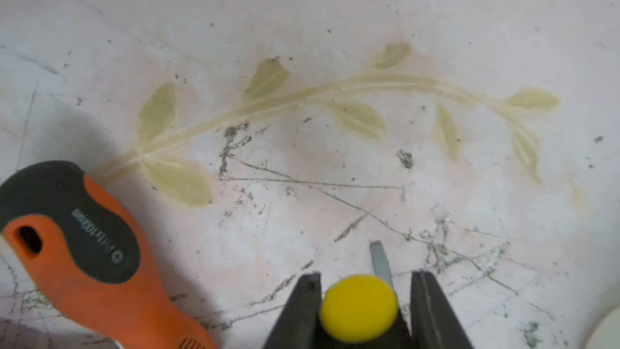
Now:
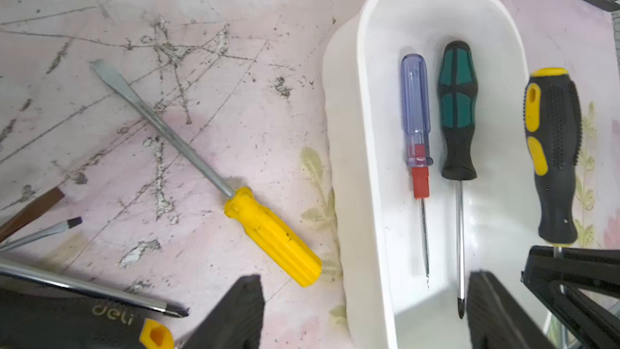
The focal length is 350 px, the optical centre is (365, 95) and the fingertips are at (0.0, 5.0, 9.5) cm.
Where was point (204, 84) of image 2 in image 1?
[455, 301]
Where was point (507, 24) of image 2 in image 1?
out of view
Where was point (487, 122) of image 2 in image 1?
out of view
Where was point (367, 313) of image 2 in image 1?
out of view
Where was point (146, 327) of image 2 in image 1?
out of view
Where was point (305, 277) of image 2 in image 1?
out of view
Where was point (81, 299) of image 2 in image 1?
out of view
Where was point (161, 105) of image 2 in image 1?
[408, 308]
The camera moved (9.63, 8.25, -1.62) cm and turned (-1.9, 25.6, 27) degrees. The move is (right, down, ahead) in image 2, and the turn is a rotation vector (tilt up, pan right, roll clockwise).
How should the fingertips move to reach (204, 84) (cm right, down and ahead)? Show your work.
Same point in image 1: (455, 301)
Lens distortion: small
Without the rotation = (455, 301) rotated by (1.9, -25.6, -27) degrees = (376, 250)
Parallax in x = 376 − 204 = 172 px
Pixels from centre = 376 − 365 = 11 px
Depth = (focal length × move right − pixels from centre × move ahead) ÷ parallax = (350 × 9.63 − 11 × (-1.62)) ÷ 172 = (3370.5 − (-17.82)) ÷ 172 = 3388.32 ÷ 172 = 19.7 cm
Right of the camera = (x − centre x) × depth ÷ focal length = (204 − 365) × 19.7 ÷ 350 = -9.1 cm
Down from the camera = (y − centre y) × depth ÷ focal length = (84 − 95) × 19.7 ÷ 350 = -0.6 cm
From the fingertips = (right, down, depth) − fingertips = (-9.1, -0.6, 19.7) − (0.0, 5.0, 9.5) = (-9.1, -5.6, 10.2) cm
Is that point where the fingertips would close? no
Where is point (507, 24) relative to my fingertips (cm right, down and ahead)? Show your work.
Same point in image 1: out of view, so can't triangulate
Depth by eye ≈ 27.6 cm
Right of the camera ≈ 11.2 cm
Down from the camera ≈ -5.3 cm
From the fingertips = (right, down, depth) − fingertips = (11.2, -5.3, 27.6) − (0.0, 5.0, 9.5) = (11.2, -10.3, 18.1) cm
Is that point where the fingertips would close? no
